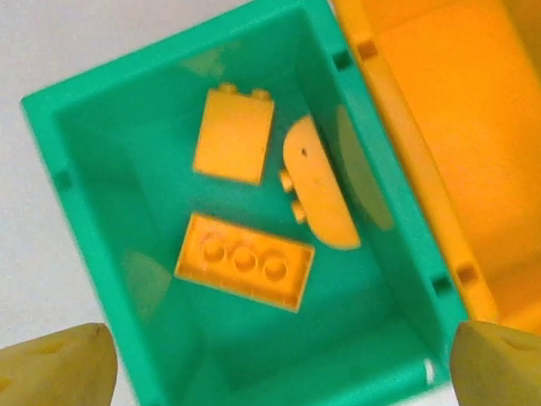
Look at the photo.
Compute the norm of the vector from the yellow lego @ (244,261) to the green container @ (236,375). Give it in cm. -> approximately 6.0 cm
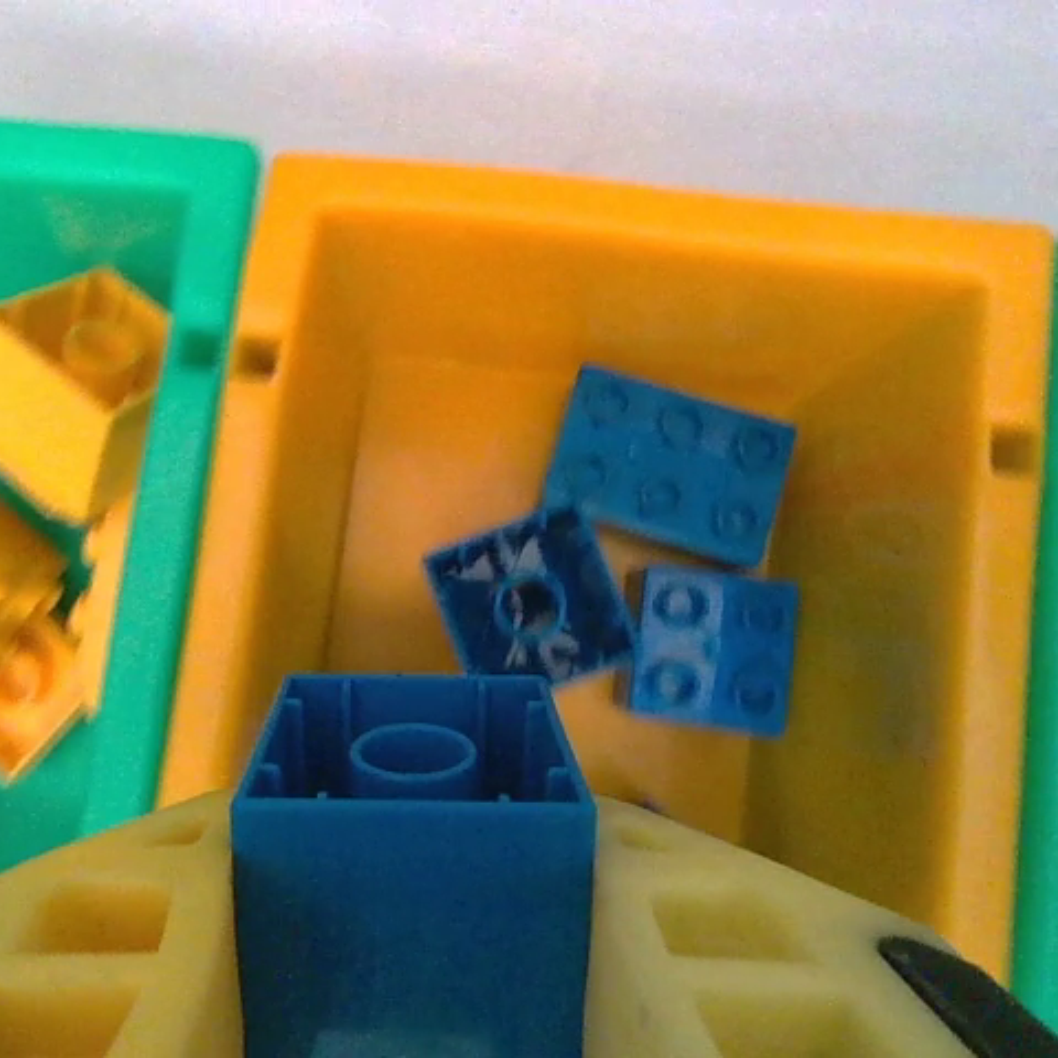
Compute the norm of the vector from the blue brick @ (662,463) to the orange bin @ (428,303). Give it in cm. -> approximately 5.9 cm
